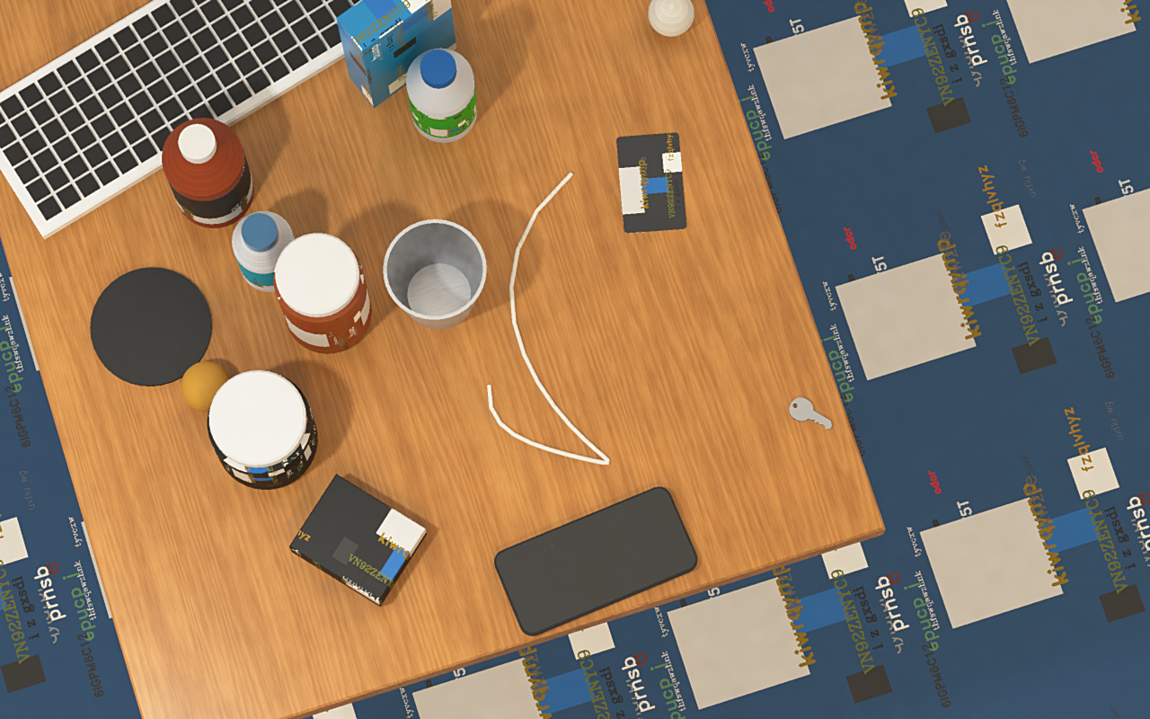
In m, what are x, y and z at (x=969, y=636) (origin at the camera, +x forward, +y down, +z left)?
(4.093, 0.297, -0.424)

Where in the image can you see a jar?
(322, 293)

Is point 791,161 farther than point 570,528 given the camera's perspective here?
Yes

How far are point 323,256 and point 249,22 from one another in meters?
0.281

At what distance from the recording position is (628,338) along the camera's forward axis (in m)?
3.241

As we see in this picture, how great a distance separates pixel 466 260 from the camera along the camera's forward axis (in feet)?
10.555

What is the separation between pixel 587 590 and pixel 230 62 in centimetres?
55.2

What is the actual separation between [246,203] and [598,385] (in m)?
0.338

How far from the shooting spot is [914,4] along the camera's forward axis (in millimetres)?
4252

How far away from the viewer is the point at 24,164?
326.2 cm

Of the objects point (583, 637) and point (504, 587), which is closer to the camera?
point (504, 587)

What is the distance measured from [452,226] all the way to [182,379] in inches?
10.34

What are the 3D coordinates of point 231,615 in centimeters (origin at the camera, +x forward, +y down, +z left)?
(319.0, 21.4, 28.7)

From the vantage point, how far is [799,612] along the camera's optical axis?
4.100 metres

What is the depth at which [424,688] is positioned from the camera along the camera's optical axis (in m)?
4.084

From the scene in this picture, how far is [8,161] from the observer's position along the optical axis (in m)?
3.265

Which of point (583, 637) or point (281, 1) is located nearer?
point (281, 1)

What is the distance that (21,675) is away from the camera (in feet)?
13.421

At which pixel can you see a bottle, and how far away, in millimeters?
(260, 247), 3150 millimeters
